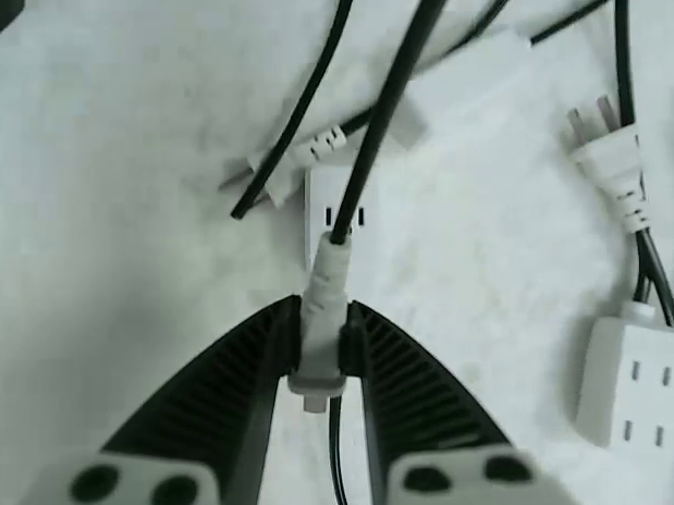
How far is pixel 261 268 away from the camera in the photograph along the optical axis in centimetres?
19.9

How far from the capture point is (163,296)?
7.72 inches

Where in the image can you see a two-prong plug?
(315,358)

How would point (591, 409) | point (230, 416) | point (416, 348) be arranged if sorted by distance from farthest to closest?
point (591, 409), point (416, 348), point (230, 416)

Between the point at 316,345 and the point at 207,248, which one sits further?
the point at 207,248

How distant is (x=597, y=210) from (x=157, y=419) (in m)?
0.185

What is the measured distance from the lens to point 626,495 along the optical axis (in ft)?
0.663

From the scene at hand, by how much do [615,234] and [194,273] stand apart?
17.1cm

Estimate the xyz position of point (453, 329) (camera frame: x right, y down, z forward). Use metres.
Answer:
(0.047, 0.031, 0.201)

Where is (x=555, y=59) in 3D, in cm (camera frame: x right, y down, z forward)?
(8.8, -7.8, 20.1)

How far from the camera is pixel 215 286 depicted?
19.8cm

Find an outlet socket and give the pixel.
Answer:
(332, 217)

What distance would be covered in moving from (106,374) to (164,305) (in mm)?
35

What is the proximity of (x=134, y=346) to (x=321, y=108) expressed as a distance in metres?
0.121

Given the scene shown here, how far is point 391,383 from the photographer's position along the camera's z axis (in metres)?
0.100

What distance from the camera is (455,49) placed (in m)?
0.196

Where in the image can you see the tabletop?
[118,211]

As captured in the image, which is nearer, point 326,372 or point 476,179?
point 326,372

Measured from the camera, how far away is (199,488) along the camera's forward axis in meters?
0.071

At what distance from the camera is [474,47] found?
17.3 centimetres
